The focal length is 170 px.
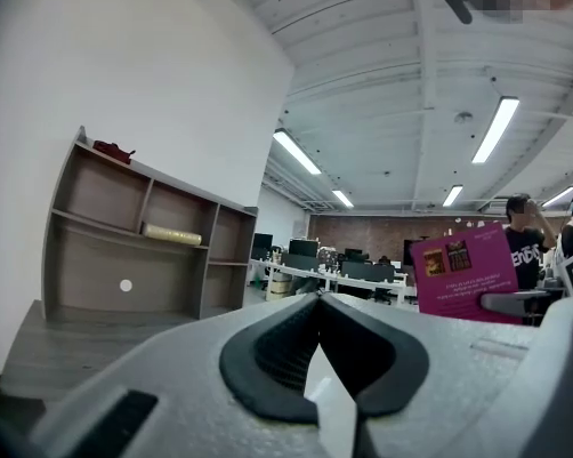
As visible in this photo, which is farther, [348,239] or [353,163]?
[348,239]

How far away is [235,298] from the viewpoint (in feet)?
3.316

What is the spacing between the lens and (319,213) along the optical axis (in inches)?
216.22

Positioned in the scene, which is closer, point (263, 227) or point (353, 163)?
point (353, 163)

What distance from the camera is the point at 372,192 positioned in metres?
4.088

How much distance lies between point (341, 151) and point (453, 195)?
8.510ft

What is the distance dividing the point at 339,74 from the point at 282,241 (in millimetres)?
4695

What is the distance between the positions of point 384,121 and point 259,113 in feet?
5.636

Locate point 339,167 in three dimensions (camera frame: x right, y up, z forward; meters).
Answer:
(1.064, 1.261, 3.231)

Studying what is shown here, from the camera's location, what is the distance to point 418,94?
1.174 m

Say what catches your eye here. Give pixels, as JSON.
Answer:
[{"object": "book", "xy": [477, 270]}, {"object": "shelf", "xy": [134, 242]}]

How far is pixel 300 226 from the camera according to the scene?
5470 millimetres

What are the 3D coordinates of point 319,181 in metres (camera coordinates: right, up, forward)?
(0.771, 1.163, 3.981)

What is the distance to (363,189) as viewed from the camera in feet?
13.070

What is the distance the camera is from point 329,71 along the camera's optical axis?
4.224 ft

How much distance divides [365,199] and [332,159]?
6.639 ft

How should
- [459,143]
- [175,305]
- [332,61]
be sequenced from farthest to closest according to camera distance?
[459,143] > [332,61] > [175,305]

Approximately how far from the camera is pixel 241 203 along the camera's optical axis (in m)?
1.069
